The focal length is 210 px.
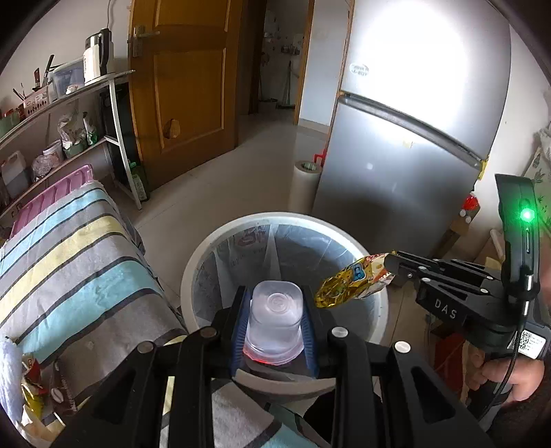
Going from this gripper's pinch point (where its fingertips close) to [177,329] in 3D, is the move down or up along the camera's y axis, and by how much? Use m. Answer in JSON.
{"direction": "down", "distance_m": 0.040}

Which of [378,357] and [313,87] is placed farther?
[313,87]

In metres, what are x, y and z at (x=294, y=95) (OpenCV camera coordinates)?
(0.358, -2.318, 2.905)

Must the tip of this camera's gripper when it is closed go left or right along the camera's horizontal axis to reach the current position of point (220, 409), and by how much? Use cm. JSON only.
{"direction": "left", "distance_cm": 3.5}

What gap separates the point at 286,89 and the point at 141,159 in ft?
9.690

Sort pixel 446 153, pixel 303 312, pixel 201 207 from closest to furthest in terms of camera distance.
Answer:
pixel 303 312 < pixel 446 153 < pixel 201 207

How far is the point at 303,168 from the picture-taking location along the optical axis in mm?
927

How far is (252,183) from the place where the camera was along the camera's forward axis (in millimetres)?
1223

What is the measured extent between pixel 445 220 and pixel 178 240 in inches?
39.95

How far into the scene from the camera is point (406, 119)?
0.423 metres

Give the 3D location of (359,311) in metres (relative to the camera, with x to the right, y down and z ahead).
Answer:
(0.114, 0.097, 0.249)

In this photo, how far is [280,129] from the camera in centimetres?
205.8

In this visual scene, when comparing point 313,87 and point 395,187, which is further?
point 313,87

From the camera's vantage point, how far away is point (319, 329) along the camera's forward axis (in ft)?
0.267

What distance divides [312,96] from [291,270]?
7.542ft

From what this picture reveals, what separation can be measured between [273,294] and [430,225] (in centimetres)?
66.0

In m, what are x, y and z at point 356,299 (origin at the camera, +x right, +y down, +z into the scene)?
(0.114, 0.085, 0.262)

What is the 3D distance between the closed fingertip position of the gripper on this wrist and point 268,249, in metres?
0.208

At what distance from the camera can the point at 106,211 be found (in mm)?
233

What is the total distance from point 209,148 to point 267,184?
506mm

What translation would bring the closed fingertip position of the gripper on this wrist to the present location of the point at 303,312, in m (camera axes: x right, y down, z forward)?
(0.015, 0.002, -0.032)

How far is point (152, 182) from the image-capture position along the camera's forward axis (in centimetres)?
106.5

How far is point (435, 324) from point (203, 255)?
902 mm

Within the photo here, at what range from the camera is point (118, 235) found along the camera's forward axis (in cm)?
20.8

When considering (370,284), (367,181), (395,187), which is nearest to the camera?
(370,284)

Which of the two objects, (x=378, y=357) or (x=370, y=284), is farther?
(x=370, y=284)

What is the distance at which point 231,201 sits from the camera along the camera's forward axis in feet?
3.544
